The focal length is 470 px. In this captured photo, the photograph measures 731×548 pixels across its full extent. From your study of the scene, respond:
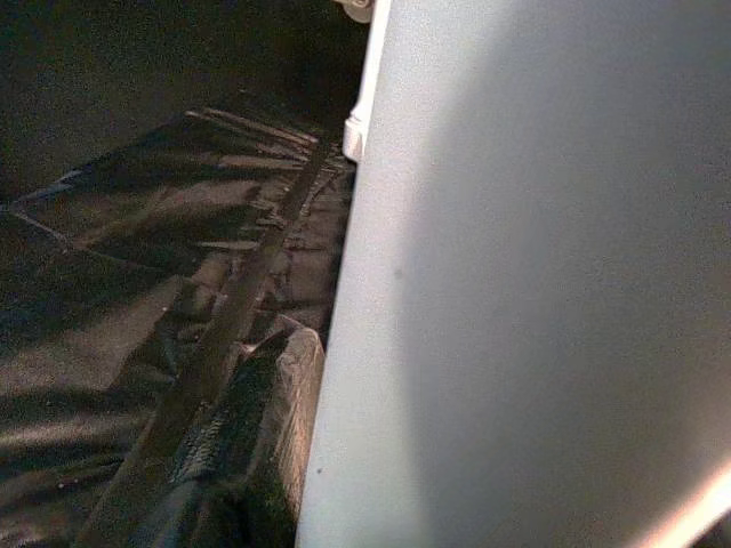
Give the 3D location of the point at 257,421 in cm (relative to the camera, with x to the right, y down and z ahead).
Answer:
(-1.7, 2.2, 6.8)

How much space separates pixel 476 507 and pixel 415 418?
0.69 inches

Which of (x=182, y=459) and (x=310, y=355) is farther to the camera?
(x=310, y=355)

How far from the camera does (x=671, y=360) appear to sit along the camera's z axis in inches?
2.53

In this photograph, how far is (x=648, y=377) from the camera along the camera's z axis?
2.55 inches

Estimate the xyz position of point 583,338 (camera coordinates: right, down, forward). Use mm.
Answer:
(29, 9, 63)

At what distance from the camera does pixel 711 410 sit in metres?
0.065

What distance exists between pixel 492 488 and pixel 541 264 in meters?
0.034

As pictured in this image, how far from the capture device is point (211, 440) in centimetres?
6.5

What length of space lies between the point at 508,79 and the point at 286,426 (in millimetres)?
57

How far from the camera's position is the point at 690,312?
0.063 metres

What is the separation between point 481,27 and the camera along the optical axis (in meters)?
0.054

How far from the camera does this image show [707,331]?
0.063 meters

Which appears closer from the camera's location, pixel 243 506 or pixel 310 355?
pixel 243 506

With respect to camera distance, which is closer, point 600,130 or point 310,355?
point 600,130

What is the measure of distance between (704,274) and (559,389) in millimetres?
24

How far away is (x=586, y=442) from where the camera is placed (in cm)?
6.7

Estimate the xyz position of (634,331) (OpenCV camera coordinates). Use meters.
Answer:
(0.036, 0.008, 0.063)

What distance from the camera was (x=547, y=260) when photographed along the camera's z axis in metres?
0.061

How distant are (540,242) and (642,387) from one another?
0.087ft

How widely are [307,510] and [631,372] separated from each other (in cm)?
5.1
